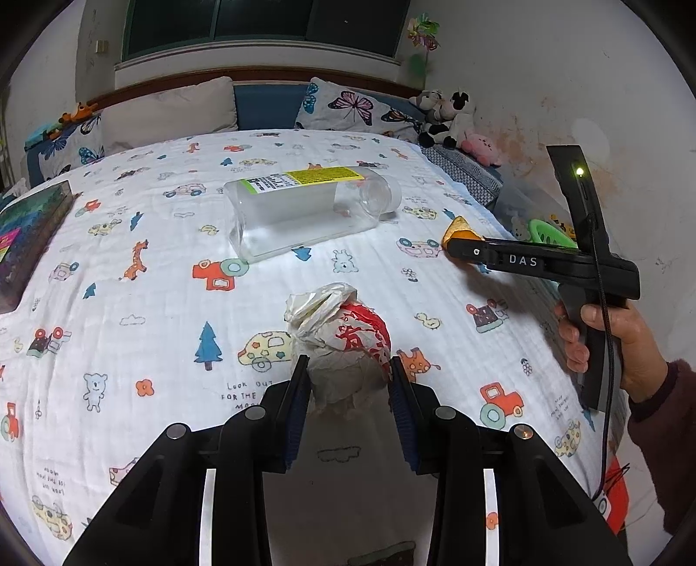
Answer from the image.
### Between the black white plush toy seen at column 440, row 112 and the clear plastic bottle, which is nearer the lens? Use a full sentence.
Comparing the clear plastic bottle and the black white plush toy seen at column 440, row 112, the smaller distance from the camera belongs to the clear plastic bottle.

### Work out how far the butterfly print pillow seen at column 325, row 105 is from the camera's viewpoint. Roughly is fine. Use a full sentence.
Measured from the camera, the butterfly print pillow seen at column 325, row 105 is 37 in away.

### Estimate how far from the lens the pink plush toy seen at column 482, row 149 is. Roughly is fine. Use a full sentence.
In camera coordinates, the pink plush toy seen at column 482, row 149 has a depth of 39 in.

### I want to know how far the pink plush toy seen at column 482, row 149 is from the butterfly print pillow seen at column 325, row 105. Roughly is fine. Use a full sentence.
In the real scene, the pink plush toy seen at column 482, row 149 and the butterfly print pillow seen at column 325, row 105 are separated by 29 in, point to point.

